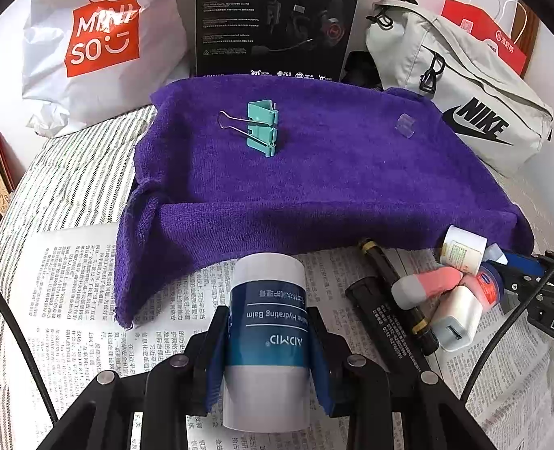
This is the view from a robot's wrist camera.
Prompt: Of the two, the newspaper @ (x=68, y=277) and the teal binder clip @ (x=261, y=127), which one is farther back? Reply in plain English.
Response: Measured from the camera, the farther of the newspaper @ (x=68, y=277) and the teal binder clip @ (x=261, y=127) is the teal binder clip.

Prompt: How far back from the lens is point (x=192, y=408)? Reply in plain English.
Response: The estimated depth of point (x=192, y=408) from the camera is 5.8 cm.

Prompt: Give the depth of the striped bed @ (x=64, y=176) relative to the camera. Reply in plain English.
Response: The z-distance from the camera to the striped bed @ (x=64, y=176) is 18.0 cm.

